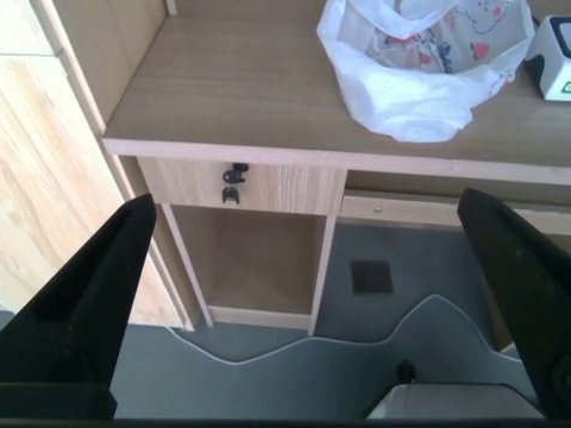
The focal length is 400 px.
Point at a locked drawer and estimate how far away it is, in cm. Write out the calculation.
Position in the image: (199, 183)
Endpoints: (146, 181), (341, 192)
Size in pixels = √((341 − 146)² + (192 − 181)²) = 195 px
Actual size ≈ 28.5 cm
Depth = focal length × actual size / size in pixels = 400 × 28.5 / 195 = 58.5 cm
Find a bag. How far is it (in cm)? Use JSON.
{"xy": [426, 55], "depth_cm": 61.5}
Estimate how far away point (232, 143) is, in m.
0.501
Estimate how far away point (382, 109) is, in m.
0.479
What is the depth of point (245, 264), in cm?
103.1
